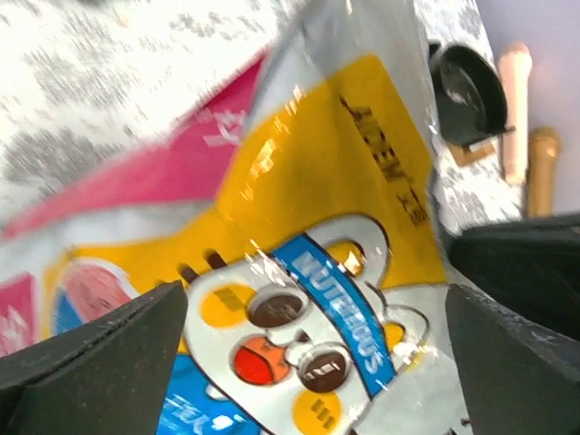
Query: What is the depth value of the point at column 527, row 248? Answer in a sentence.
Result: Measured from the camera, the point at column 527, row 248 is 5.3 inches away.
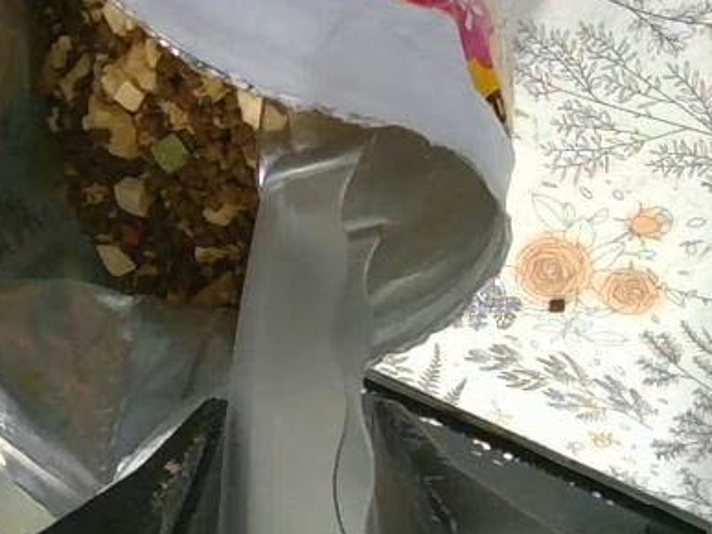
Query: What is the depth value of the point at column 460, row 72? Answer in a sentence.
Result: Measured from the camera, the point at column 460, row 72 is 6.4 inches away.
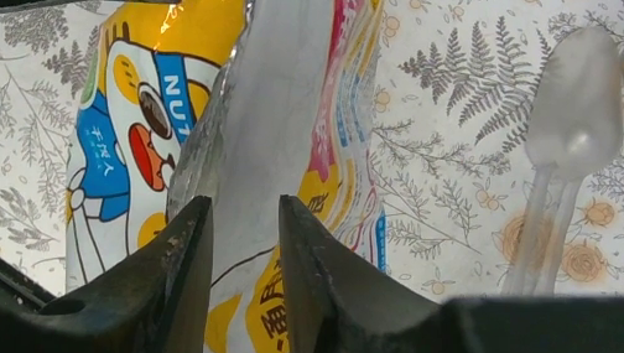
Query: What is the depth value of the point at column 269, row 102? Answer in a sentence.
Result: Measured from the camera, the point at column 269, row 102 is 6.3 inches away.
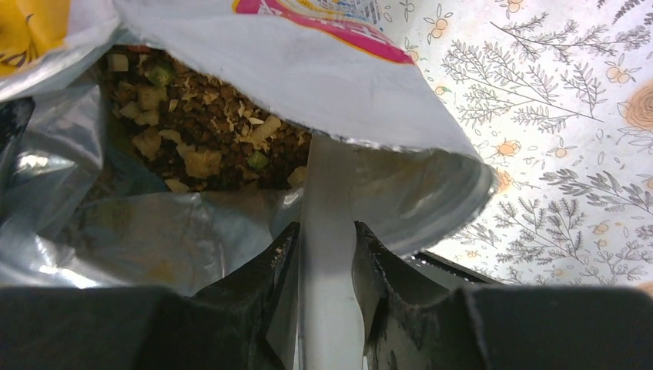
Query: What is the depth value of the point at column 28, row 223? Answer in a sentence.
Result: Measured from the camera, the point at column 28, row 223 is 5.8 inches away.
